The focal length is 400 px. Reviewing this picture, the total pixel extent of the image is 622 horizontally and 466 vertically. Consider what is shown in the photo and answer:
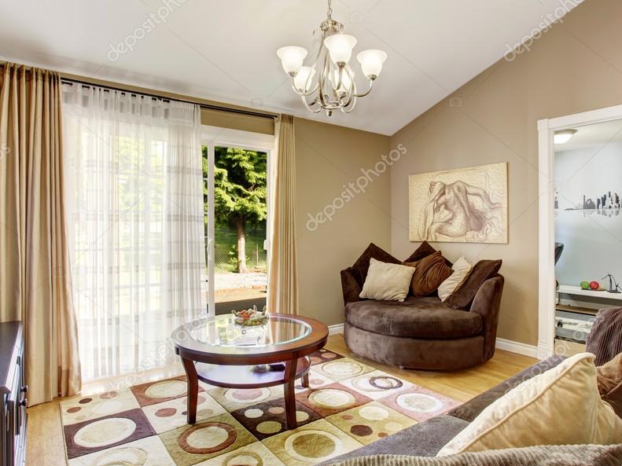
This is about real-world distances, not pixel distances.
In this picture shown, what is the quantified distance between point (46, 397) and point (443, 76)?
173 inches

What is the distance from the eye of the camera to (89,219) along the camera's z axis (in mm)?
3136

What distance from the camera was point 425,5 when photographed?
10.2ft

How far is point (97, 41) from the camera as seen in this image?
2.80 m

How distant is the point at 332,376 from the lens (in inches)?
131

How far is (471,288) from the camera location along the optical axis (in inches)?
145

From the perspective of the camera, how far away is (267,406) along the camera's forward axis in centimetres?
277

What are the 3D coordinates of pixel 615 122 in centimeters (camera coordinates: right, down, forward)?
(320, -116, 421)

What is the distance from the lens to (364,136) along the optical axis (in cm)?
492

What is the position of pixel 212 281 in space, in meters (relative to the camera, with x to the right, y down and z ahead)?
(-0.93, 0.46, 3.83)

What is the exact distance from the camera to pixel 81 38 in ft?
9.04

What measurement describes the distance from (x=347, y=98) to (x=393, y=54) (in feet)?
4.00

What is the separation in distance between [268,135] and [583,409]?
3728 millimetres

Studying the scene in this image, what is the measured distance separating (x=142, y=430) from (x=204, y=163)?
2305mm

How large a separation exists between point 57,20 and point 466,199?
3.83 m

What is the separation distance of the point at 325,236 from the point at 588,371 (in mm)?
3706

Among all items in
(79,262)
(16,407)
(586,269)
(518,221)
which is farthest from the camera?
(586,269)

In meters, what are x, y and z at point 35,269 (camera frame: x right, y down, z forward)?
(-1.93, 0.25, 2.86)

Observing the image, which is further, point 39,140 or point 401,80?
point 401,80

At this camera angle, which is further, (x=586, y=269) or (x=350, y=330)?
(x=586, y=269)

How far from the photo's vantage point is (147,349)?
341cm

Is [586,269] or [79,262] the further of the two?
[586,269]

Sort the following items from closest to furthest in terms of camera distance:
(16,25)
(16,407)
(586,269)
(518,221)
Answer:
(16,407)
(16,25)
(518,221)
(586,269)
